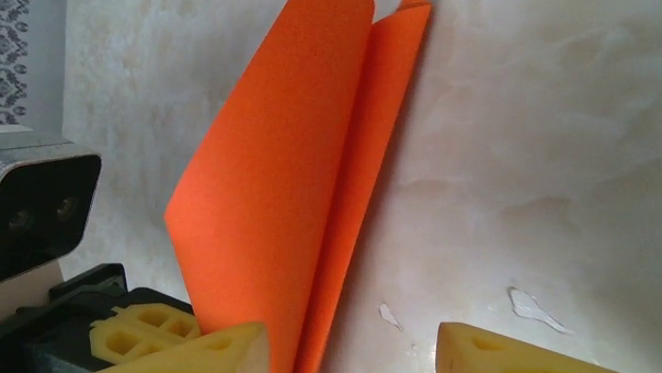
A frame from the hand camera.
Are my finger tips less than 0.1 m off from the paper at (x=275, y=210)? yes
